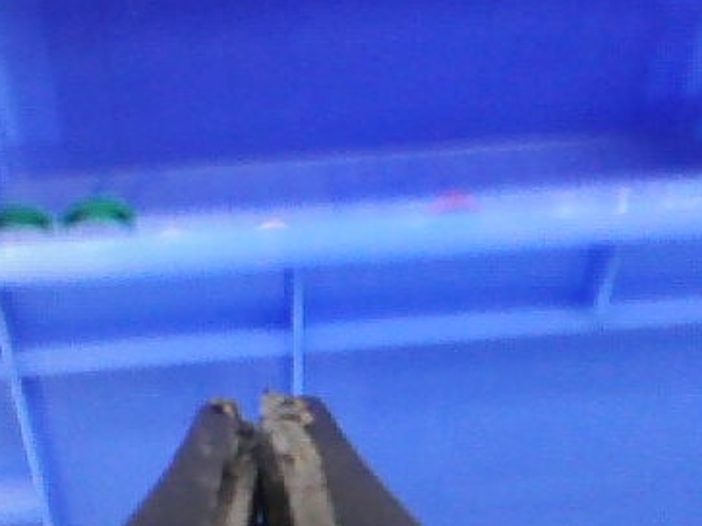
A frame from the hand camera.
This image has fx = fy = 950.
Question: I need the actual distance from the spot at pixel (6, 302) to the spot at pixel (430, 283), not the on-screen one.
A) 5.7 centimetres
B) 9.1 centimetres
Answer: B

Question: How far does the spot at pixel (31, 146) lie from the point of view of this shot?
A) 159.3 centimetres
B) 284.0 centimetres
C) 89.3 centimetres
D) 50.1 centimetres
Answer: D

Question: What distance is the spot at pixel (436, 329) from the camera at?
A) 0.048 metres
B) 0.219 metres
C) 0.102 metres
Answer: B

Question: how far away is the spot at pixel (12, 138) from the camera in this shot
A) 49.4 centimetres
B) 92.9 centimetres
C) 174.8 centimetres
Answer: A

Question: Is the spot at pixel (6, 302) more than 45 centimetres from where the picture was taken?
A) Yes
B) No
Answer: B

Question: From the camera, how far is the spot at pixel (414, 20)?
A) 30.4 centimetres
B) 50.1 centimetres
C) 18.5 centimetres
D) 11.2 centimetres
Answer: B

